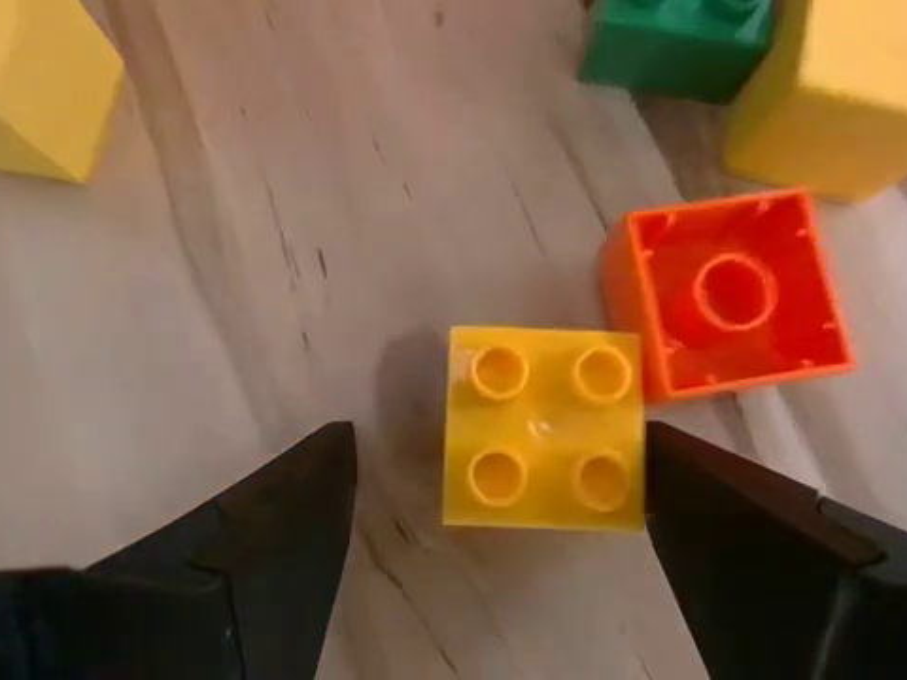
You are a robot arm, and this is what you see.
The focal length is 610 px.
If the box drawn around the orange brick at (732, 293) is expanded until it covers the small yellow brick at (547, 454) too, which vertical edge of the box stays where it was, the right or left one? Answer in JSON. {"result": "right"}
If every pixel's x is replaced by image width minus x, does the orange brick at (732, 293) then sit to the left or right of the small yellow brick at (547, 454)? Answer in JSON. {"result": "left"}
